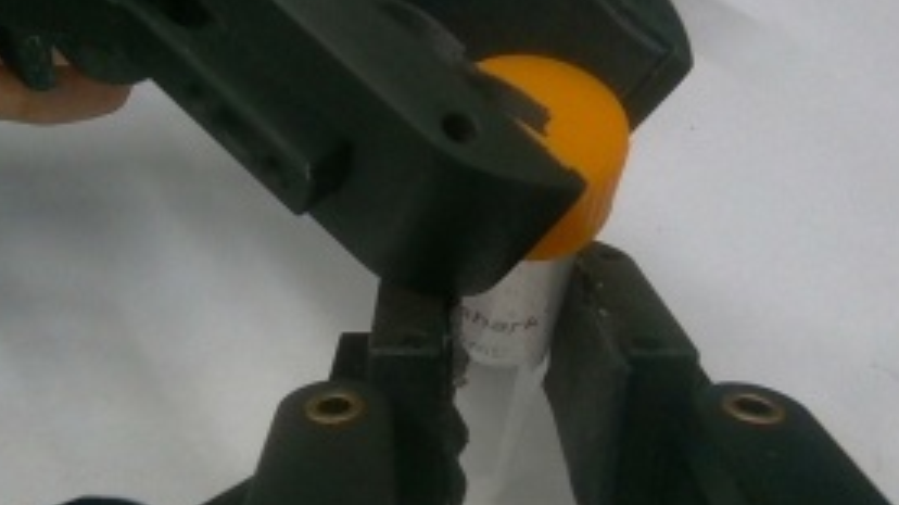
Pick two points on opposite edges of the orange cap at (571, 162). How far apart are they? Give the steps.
True span ≈ 2.2 cm
Opposite edges: (544, 58), (591, 238)
Span in pixels = √((591 - 544)² + (238 - 58)²) = 186 px
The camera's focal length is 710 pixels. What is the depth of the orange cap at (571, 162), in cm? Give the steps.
Distance = focal length · true span / span in pixels = 710 · 2.2 / 186 = 8.4 cm
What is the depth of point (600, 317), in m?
0.081
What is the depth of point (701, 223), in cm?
25.1
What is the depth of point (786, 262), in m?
0.240
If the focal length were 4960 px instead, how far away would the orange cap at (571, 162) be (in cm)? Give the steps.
Distance = focal length · true span / span in pixels = 4960 · 2.2 / 186 = 58.7 cm
